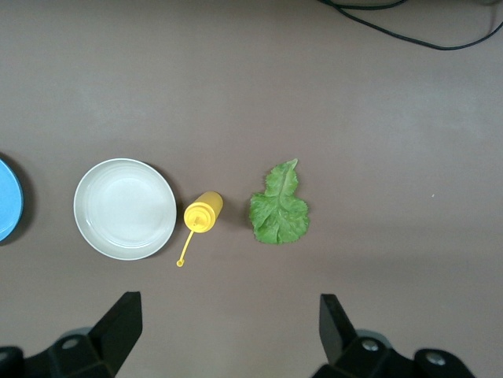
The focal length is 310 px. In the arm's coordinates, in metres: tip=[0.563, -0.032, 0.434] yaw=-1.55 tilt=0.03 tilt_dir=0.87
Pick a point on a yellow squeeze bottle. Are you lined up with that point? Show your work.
Yellow squeeze bottle: at (201, 214)
Going straight down, the gripper lands at: (250, 200)
Offset right in the image: about -0.069 m
Offset up in the image: about -0.003 m
Image right, in the arm's axes = (cos(yaw), sin(yaw)) = (cos(-1.55), sin(-1.55)) = (0.021, -1.000)
Image up, in the arm's axes = (-sin(yaw), cos(yaw)) = (1.000, 0.021)
Move = offset right * image right + offset up * image up = -0.069 * (0.021, -1.000) + (-0.003) * (1.000, 0.021) = (-0.004, 0.069) m
Goal = tip + move = (0.563, -0.032) + (-0.004, 0.069) = (0.559, 0.037) m
Distance to move = sqrt((-0.004)^2 + 0.069^2) = 0.069 m
Lined up (within 0.02 m)? 0.069 >= 0.02, so no
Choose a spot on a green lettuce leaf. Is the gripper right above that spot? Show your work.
Green lettuce leaf: at (278, 214)
Going straight down, the gripper lands at: (250, 200)
Offset right in the image: about 0.053 m
Offset up in the image: about -0.029 m
Image right, in the arm's axes = (cos(yaw), sin(yaw)) = (cos(-1.55), sin(-1.55)) = (0.021, -1.000)
Image up, in the arm's axes = (-sin(yaw), cos(yaw)) = (1.000, 0.021)
Move = offset right * image right + offset up * image up = 0.053 * (0.021, -1.000) + (-0.029) * (1.000, 0.021) = (-0.028, -0.054) m
Goal = tip + move = (0.563, -0.032) + (-0.028, -0.054) = (0.535, -0.086) m
Distance to move = sqrt((-0.028)^2 + (-0.054)^2) = 0.061 m
Lined up (within 0.02 m)? 0.061 >= 0.02, so no
